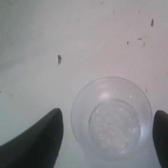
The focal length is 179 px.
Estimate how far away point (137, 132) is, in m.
0.207
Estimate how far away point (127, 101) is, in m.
0.209
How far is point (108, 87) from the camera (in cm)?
21.0
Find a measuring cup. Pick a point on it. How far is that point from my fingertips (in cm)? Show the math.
Where the fingertips would meet: at (108, 130), depth ≈ 12.0 cm
Measuring cup: at (111, 117), depth ≈ 20.7 cm
Ahead = object depth - fingertip depth = 20.7 - 12.0 = 8.7 cm
Right of the fingertips ≈ 0.4 cm
Down from the fingertips ≈ 1.0 cm
Distance = sqrt(ahead^2 + right^2 + down^2) = sqrt(8.7^2 + 0.4^2 + 1.0^2) = 8.8 cm
